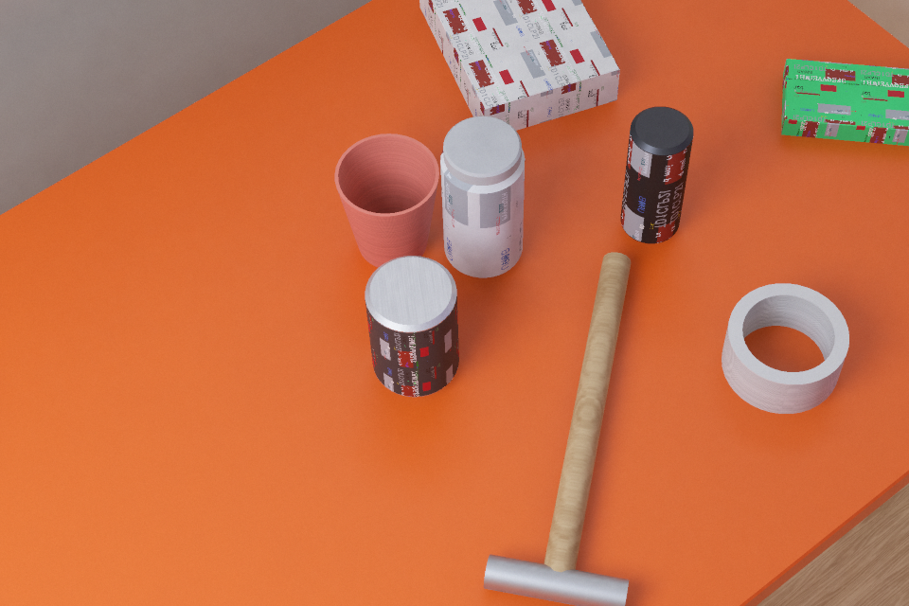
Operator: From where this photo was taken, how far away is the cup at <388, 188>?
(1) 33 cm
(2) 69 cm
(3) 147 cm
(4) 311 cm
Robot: 3
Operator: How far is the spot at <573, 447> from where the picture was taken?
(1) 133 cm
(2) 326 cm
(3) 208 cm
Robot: 1
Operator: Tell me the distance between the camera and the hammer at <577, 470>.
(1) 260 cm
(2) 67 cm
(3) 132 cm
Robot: 3
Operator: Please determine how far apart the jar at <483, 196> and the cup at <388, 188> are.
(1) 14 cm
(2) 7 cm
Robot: 1
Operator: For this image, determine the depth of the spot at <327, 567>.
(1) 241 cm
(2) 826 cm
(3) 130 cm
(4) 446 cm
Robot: 3
